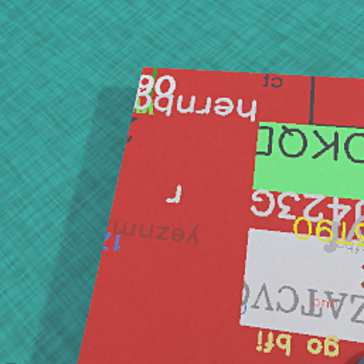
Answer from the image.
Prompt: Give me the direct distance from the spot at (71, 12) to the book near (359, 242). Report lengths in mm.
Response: around 152 mm

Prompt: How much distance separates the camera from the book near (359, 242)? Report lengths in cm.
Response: around 16.3 cm

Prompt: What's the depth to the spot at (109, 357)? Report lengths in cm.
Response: around 15.2 cm

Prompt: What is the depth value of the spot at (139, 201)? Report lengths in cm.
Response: around 17.4 cm

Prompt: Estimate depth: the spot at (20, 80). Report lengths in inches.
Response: around 8.4 in

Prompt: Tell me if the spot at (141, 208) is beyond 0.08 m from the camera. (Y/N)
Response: Y

